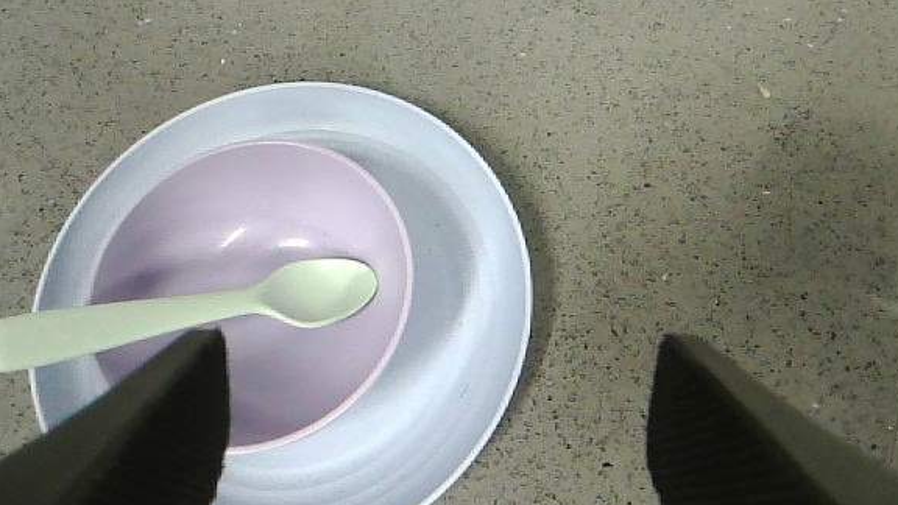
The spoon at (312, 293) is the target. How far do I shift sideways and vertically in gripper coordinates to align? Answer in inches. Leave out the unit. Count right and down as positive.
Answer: [-2.3, 3.8]
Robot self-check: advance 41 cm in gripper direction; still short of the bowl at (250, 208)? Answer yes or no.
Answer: no
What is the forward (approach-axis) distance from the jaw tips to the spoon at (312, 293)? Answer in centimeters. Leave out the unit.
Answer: 20.7
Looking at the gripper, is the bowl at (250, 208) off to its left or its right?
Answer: left
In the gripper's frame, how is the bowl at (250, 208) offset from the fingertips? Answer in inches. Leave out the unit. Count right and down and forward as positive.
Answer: [-3.6, 2.7, 9.5]
